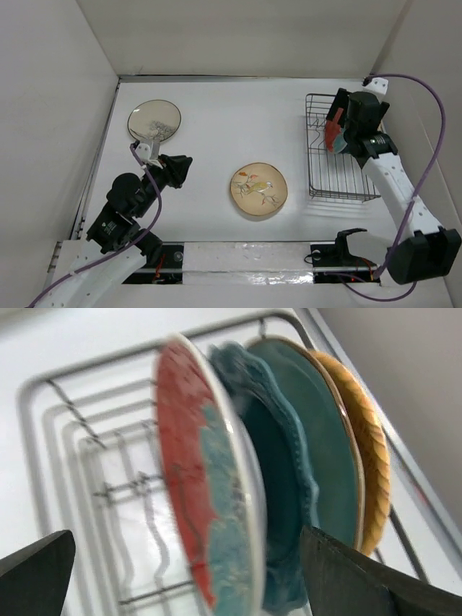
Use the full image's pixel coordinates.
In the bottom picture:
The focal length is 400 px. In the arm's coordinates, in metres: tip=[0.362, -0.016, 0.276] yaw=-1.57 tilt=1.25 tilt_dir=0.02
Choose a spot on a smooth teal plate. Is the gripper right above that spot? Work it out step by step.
Smooth teal plate: pixel (323, 425)
Going straight down, the gripper lands at: (209, 596)
Offset right in the picture ≈ 0.071 m
Offset up in the picture ≈ 0.075 m
Picture right, in the arm's axes = (cos(yaw), sin(yaw)) = (cos(-1.57), sin(-1.57)) = (0.001, -1.000)
Picture up, in the arm's axes = (-sin(yaw), cos(yaw)) = (1.000, 0.001)
Move = offset right × picture right + offset up × picture up = 0.071 × (0.001, -1.000) + 0.075 × (1.000, 0.001) = (0.075, -0.071) m
New position = tip + move = (0.362, -0.016) + (0.075, -0.071) = (0.437, -0.087) m
Distance to move = √(0.075² + (-0.071)²) = 0.103 m
Lined up (within 0.02 m)? 0.103 ≥ 0.02, so no
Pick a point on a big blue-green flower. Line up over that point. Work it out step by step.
Big blue-green flower: pixel (230, 555)
Going straight down, the gripper lands at: (209, 596)
Offset right in the picture ≈ 0.018 m
Offset up in the picture ≈ 0.023 m
Picture right, in the arm's axes = (cos(yaw), sin(yaw)) = (cos(-1.57), sin(-1.57)) = (0.001, -1.000)
Picture up, in the arm's axes = (-sin(yaw), cos(yaw)) = (1.000, 0.001)
Move = offset right × picture right + offset up × picture up = 0.018 × (0.001, -1.000) + 0.023 × (1.000, 0.001) = (0.023, -0.018) m
New position = tip + move = (0.362, -0.016) + (0.023, -0.018) = (0.385, -0.034) m
Distance to move = √(0.023² + (-0.018)²) = 0.029 m
Lined up before the move (within 0.02 m)? 0.029 ≥ 0.02, so no
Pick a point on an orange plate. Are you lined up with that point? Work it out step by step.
Orange plate: pixel (371, 475)
Going straight down, the gripper lands at: (209, 596)
Offset right in the picture ≈ 0.106 m
Offset up in the picture ≈ 0.059 m
Picture right, in the arm's axes = (cos(yaw), sin(yaw)) = (cos(-1.57), sin(-1.57)) = (0.001, -1.000)
Picture up, in the arm's axes = (-sin(yaw), cos(yaw)) = (1.000, 0.001)
Move = offset right × picture right + offset up × picture up = 0.106 × (0.001, -1.000) + 0.059 × (1.000, 0.001) = (0.059, -0.106) m
New position = tip + move = (0.362, -0.016) + (0.059, -0.106) = (0.421, -0.122) m
Distance to move = √(0.059² + (-0.106)²) = 0.121 m
Lined up (within 0.02 m)? 0.121 ≥ 0.02, so no
